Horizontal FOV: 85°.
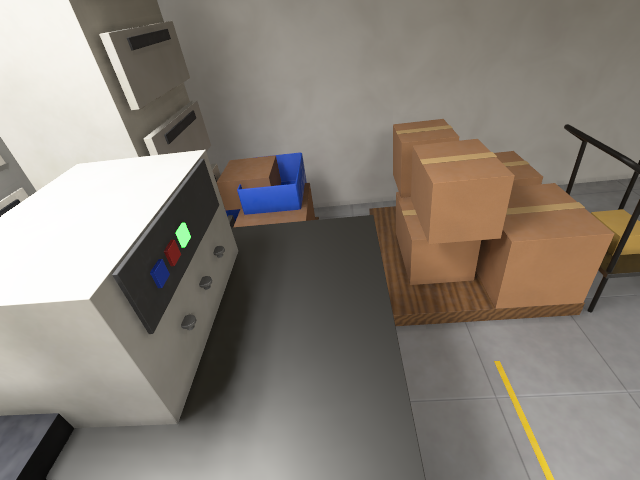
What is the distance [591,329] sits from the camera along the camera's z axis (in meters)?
1.931

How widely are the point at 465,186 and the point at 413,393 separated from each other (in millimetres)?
1055

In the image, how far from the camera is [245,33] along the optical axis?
2.548 m

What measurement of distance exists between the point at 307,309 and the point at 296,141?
2.171m

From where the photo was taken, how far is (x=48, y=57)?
140.0cm

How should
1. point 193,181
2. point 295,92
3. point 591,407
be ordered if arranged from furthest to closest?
point 295,92 > point 591,407 > point 193,181

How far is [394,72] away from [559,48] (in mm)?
1205

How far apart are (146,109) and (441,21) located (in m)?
2.096

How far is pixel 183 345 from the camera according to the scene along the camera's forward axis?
36.90 inches

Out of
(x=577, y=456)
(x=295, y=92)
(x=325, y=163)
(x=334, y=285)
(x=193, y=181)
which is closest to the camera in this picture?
(x=193, y=181)

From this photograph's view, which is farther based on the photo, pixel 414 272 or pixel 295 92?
pixel 295 92

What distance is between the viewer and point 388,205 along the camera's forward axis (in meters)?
3.266

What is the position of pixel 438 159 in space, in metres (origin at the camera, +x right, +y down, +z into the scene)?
(0.608, -0.413, 1.777)

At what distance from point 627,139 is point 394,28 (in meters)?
2.220

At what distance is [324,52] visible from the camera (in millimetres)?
2609

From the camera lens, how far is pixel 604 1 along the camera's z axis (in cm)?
239.0

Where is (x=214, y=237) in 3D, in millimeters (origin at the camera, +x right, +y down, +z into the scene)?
(-370, -9, 1215)

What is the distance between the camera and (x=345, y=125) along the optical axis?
292.3 centimetres

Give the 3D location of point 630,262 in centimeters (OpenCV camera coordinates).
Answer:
(168.8, 12.2, 188.5)

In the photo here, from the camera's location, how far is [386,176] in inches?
125.46

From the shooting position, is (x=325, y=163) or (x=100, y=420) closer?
(x=100, y=420)

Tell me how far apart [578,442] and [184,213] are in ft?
6.044
